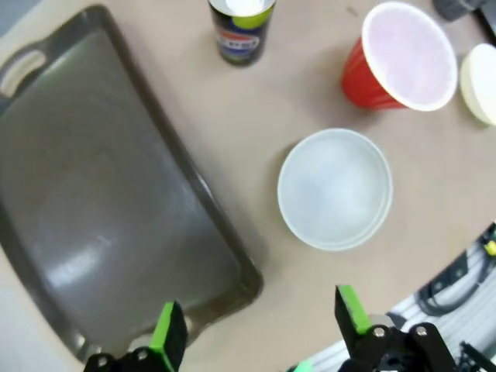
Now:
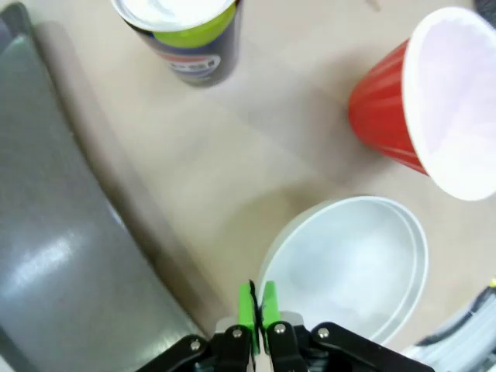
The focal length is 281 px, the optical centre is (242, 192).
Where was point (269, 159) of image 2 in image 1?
[289, 117]
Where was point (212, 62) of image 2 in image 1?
[254, 42]
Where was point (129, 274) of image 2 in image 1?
[183, 210]
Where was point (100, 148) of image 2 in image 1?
[166, 109]
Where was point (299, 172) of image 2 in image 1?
[311, 127]
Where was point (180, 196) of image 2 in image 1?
[226, 144]
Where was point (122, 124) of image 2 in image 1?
[183, 92]
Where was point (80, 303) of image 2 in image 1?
[137, 241]
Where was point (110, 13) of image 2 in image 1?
[171, 17]
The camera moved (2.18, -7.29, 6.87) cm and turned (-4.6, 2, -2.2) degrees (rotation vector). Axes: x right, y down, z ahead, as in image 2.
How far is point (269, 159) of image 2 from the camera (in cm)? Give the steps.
Same point in image 1: (289, 117)
Lens distortion: small
With the camera's turn undone = (289, 117) rotated by (4.6, -2, 2.2) degrees = (283, 94)
Parallax in y = 94 − 159 = -65 px
Pixels from centre = 94 − 192 = -98 px
Depth = (focal length × move down − pixels from centre × move ahead) / parallax = (281 × (-7.29) − (-98) × 6.87) / (-65) = (-2048.49 − (-673.26)) / (-65) = -1375.23 / (-65) = 21.2 cm
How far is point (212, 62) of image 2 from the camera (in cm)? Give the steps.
Same point in image 1: (254, 42)
Lens distortion: too large to triangulate
Depth ≈ 12.5 cm
